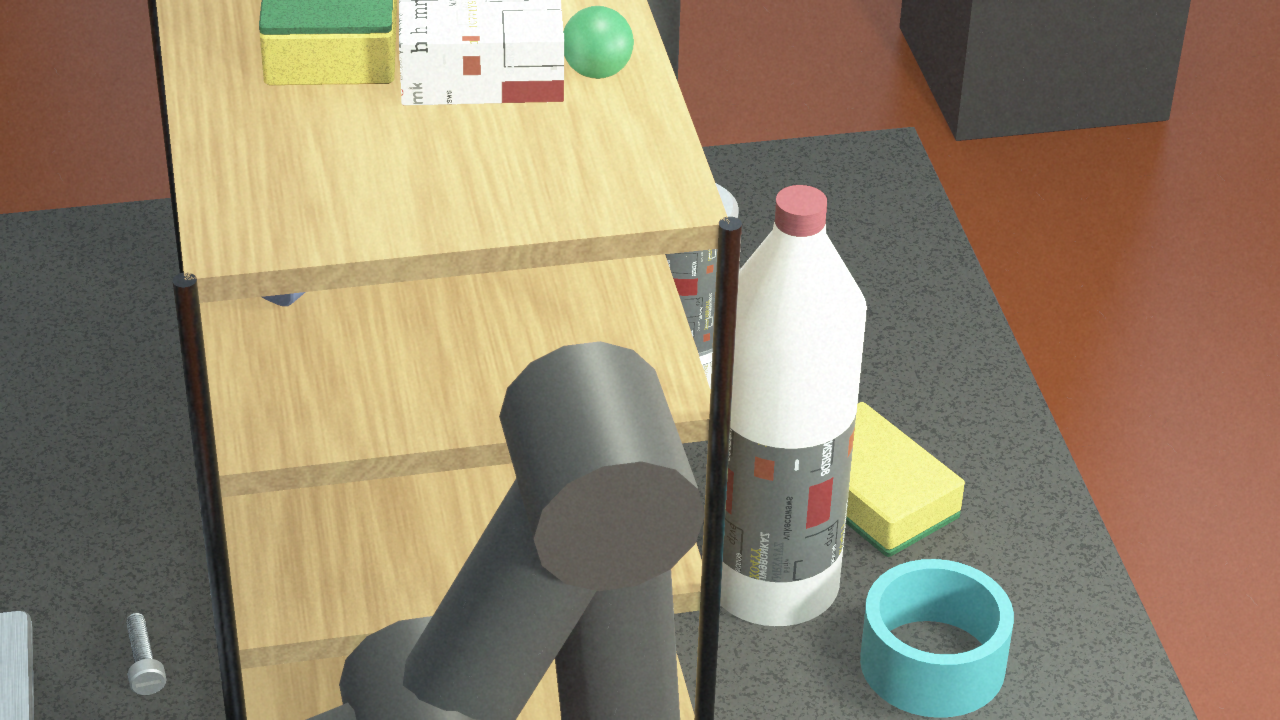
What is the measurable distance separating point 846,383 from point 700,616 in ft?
0.569

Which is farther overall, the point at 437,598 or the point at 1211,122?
the point at 1211,122

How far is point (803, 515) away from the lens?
5.307ft

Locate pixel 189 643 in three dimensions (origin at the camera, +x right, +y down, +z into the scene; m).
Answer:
(-0.289, 0.182, 1.656)

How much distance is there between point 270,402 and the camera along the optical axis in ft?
4.631

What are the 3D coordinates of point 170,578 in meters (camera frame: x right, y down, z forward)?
(-0.310, 0.144, 1.701)

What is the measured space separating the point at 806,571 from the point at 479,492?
232 millimetres

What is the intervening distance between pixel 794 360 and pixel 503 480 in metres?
0.191

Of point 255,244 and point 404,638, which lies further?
point 255,244

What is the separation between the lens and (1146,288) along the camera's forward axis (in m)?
3.046

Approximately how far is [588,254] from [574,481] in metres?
0.334

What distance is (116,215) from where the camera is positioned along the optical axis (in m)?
2.006

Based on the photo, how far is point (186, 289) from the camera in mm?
1276

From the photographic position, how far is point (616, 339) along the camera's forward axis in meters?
1.459

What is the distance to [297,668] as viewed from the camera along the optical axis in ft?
5.316

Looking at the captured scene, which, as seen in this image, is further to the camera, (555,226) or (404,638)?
(555,226)

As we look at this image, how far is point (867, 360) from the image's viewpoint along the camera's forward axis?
6.196ft

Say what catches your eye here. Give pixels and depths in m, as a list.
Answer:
- ball (597, 42): 1.396 m
